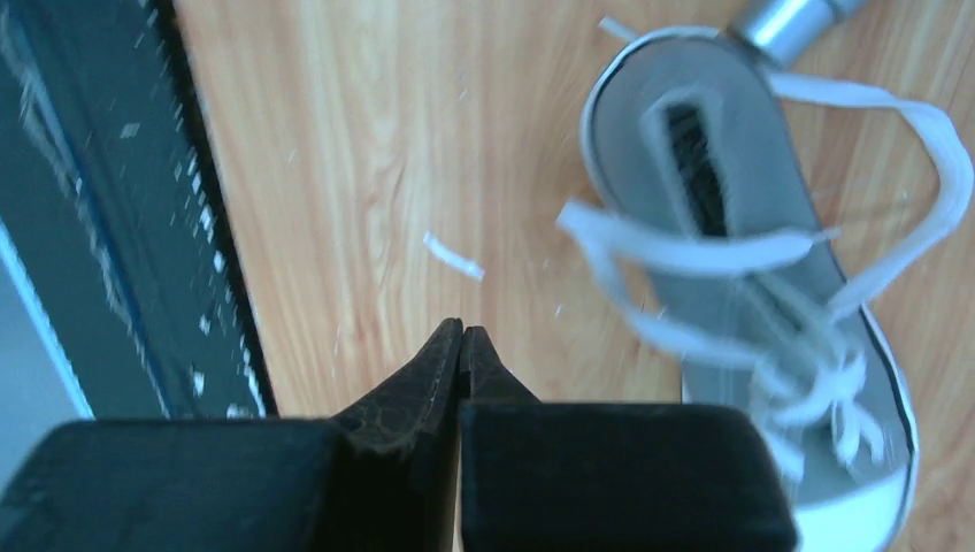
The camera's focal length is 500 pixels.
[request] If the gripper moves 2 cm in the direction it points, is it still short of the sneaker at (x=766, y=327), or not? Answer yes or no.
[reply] No.
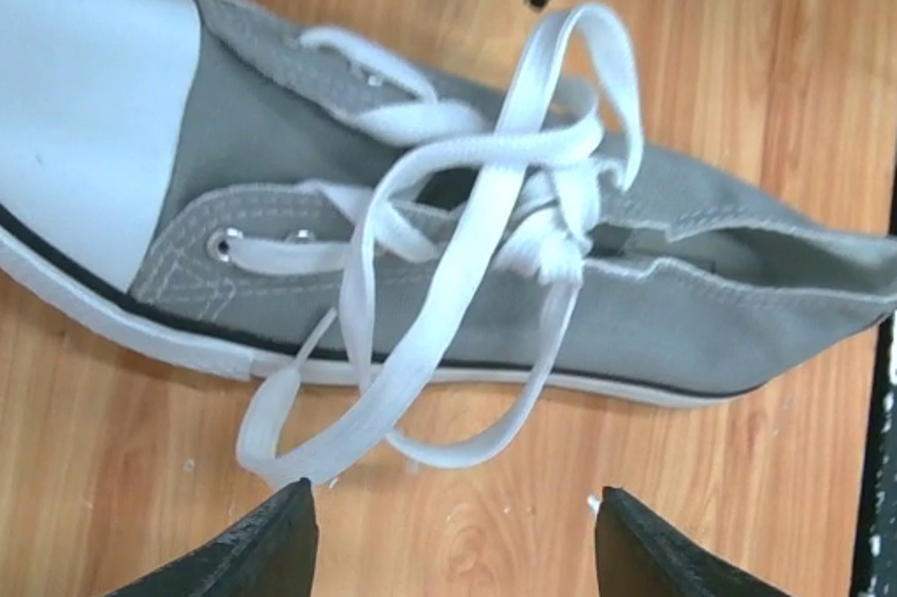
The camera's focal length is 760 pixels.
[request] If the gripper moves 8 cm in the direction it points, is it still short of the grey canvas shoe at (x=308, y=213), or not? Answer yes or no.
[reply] No.
